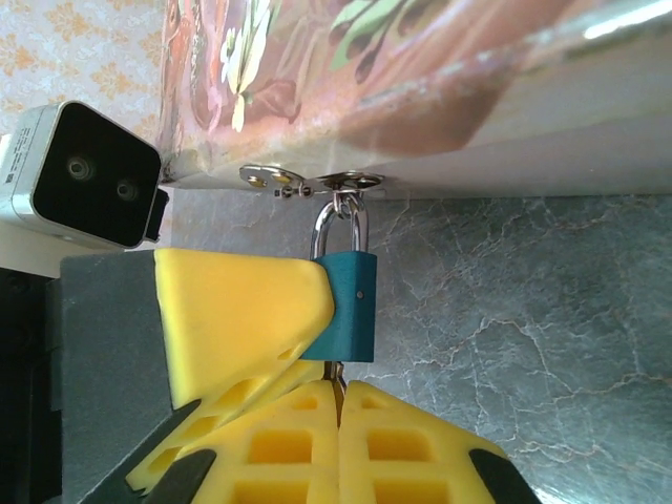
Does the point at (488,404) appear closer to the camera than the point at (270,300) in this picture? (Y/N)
N.
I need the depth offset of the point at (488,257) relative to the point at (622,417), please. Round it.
About 4 centimeters.
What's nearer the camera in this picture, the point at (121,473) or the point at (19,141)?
The point at (121,473).
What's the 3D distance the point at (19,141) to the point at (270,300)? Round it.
About 11 centimeters.
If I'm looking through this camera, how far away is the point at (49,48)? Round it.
About 60 centimeters.
